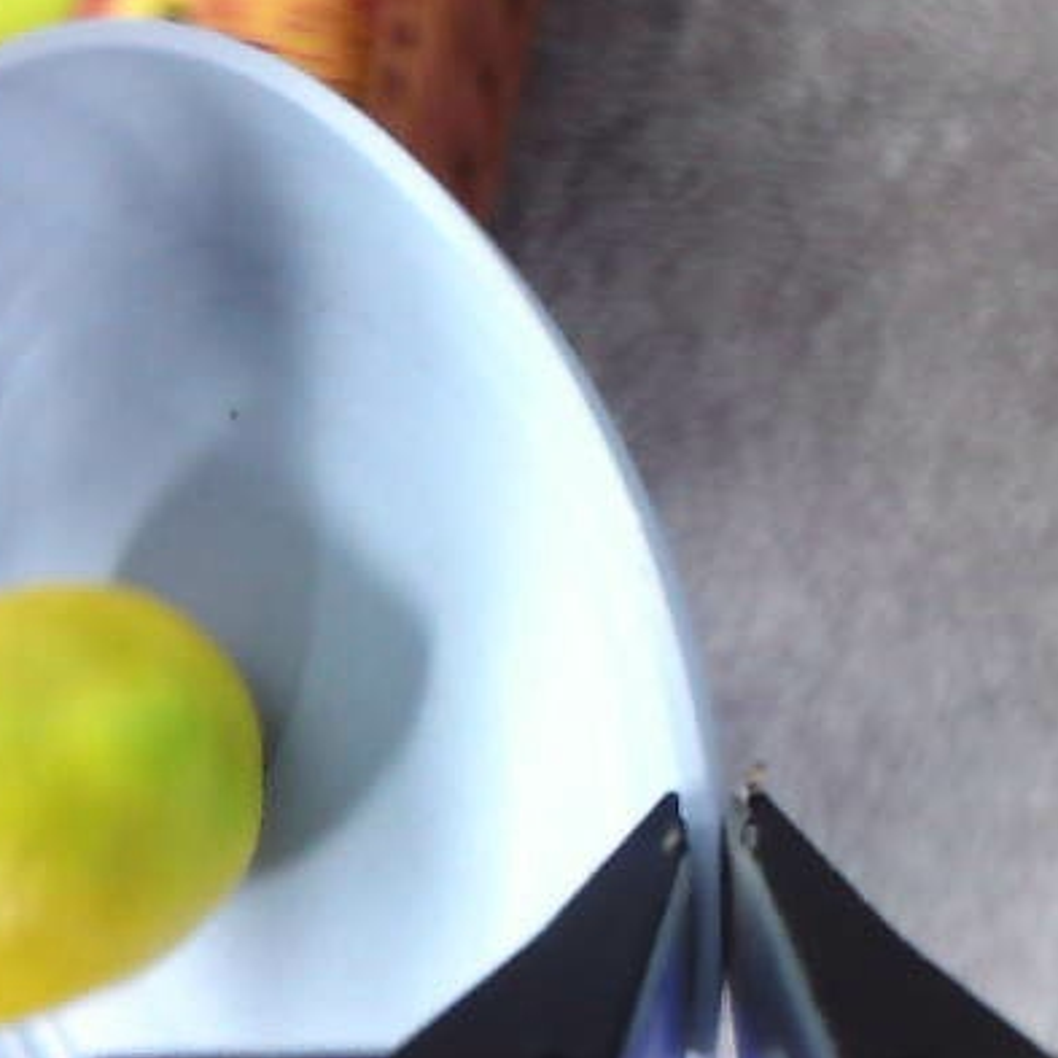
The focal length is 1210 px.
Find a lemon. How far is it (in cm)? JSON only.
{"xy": [49, 747], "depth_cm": 16.0}
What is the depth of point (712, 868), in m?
0.118
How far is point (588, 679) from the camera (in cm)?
15.1
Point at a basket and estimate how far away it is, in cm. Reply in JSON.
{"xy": [456, 6], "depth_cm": 24.3}
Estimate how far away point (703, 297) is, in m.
0.278
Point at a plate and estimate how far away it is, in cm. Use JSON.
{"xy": [173, 337], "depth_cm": 18.1}
